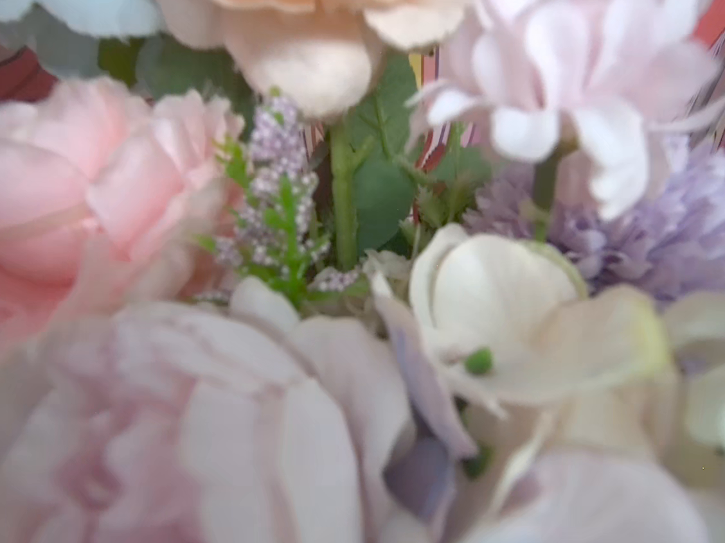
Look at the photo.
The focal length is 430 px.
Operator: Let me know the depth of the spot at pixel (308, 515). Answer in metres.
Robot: approx. 0.053 metres
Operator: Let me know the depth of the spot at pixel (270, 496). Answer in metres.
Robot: approx. 0.054 metres
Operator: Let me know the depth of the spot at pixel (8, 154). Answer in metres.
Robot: approx. 0.084 metres
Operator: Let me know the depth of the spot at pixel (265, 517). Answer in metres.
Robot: approx. 0.053 metres
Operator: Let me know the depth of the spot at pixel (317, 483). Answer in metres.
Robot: approx. 0.054 metres
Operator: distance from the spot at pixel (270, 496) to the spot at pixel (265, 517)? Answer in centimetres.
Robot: approx. 0.2 centimetres
